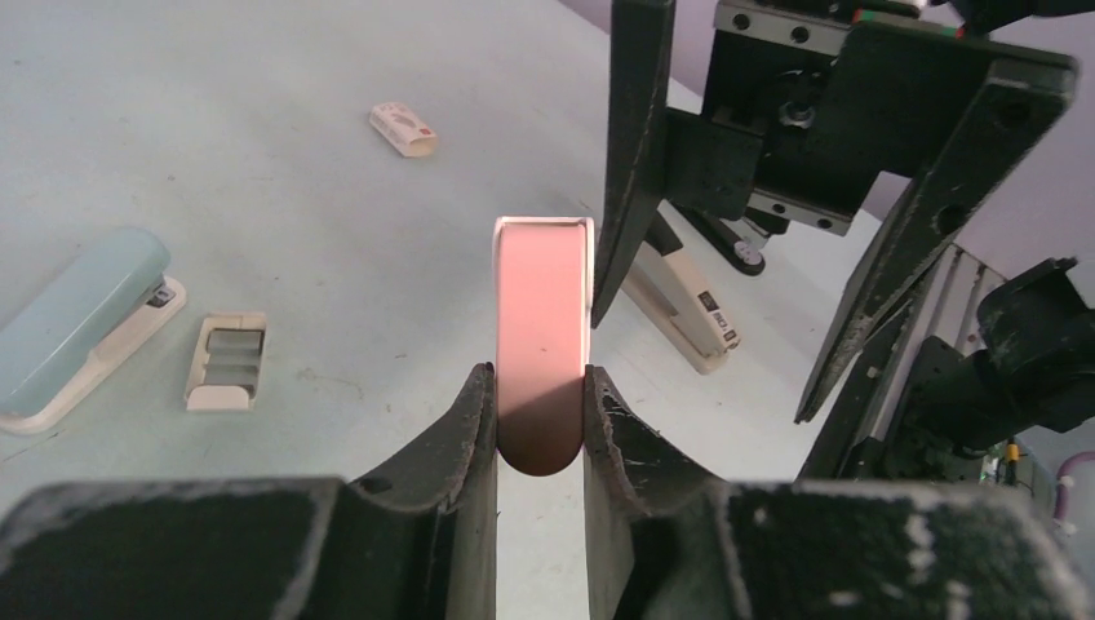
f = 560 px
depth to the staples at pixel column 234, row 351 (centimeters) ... 32
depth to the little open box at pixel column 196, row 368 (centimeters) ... 30
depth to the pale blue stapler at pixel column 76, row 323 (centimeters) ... 26
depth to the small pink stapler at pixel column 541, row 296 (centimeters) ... 14
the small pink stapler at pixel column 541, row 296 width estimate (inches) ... 1
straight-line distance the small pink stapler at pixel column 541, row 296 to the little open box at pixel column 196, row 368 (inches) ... 10
